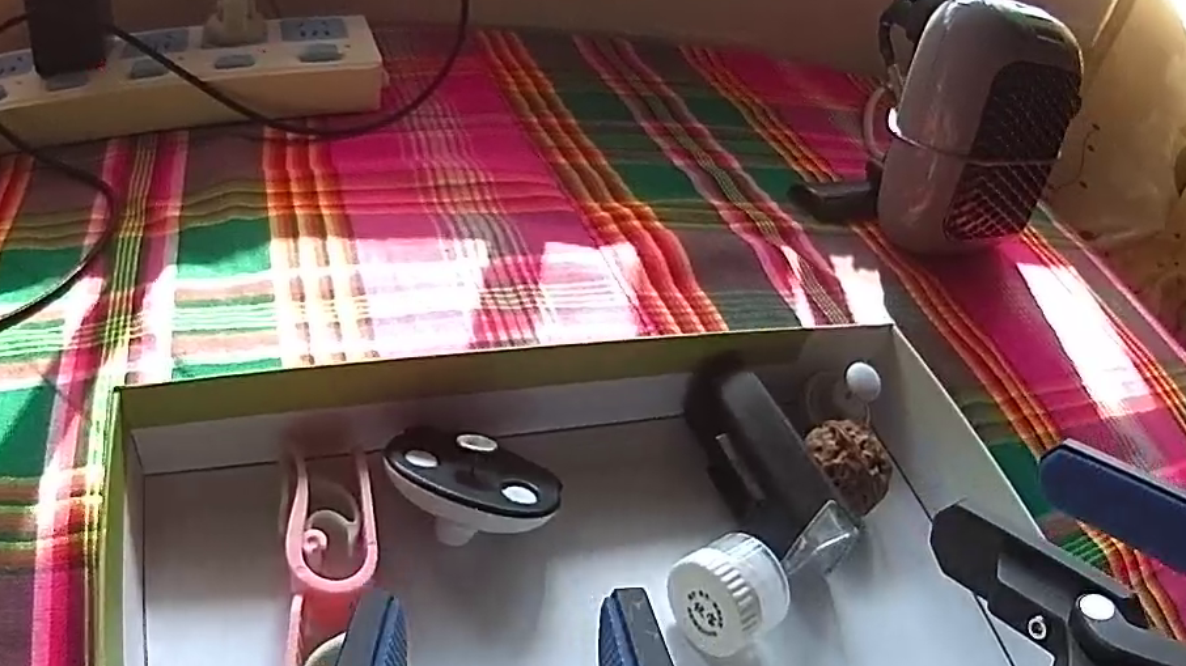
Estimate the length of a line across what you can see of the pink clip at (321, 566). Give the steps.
True size ~ 2.1 cm
Endpoints: (287, 567), (376, 565)
Size in the image = sqrt((376 - 287)**2 + (567 - 565)**2) = 89 px
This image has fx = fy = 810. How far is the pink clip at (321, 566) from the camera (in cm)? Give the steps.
Depth = focal length * true size / size in the image = 810 * 2.1 / 89 = 19.1 cm
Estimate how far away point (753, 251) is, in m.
0.326
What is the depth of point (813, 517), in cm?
19.9
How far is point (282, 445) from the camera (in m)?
0.212
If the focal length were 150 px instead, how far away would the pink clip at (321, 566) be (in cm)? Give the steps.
Depth = focal length * true size / size in the image = 150 * 2.1 / 89 = 3.5 cm
